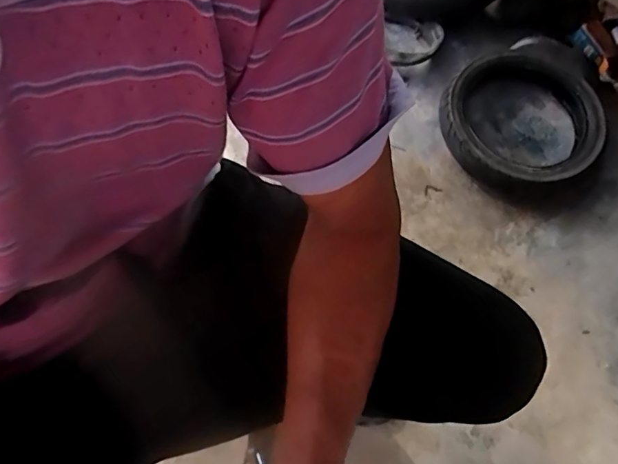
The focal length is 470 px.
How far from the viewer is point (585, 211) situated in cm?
94.8

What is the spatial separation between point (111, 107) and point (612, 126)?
1.088m

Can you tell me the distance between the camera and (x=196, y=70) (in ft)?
0.779

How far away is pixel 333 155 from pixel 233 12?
0.362 ft

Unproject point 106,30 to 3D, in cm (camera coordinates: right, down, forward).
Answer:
(-8.5, -8.6, 20.9)

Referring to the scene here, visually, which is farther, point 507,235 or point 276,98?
point 507,235

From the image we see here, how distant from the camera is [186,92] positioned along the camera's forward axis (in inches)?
9.79

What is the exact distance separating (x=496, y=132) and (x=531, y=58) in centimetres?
19.6

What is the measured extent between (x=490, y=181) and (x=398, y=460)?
0.544m

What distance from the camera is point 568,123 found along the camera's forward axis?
0.999 metres

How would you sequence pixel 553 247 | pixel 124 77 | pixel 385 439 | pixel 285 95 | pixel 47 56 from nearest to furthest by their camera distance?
pixel 47 56 < pixel 124 77 < pixel 285 95 < pixel 385 439 < pixel 553 247

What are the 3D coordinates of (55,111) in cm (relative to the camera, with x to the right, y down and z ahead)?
(-11.4, -5.5, 22.7)

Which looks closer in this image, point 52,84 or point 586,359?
point 52,84

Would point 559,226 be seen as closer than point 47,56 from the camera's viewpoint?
No

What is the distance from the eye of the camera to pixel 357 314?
0.345 meters

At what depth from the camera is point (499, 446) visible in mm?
747

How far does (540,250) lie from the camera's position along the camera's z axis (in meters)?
0.885

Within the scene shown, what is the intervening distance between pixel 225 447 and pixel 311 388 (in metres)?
0.496

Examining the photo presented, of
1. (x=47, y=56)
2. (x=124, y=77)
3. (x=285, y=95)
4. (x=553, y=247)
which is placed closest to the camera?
(x=47, y=56)

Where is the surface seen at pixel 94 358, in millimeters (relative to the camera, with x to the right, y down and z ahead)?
(-173, 103, 406)

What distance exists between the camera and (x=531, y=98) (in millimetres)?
1056

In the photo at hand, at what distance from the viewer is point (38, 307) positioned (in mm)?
351
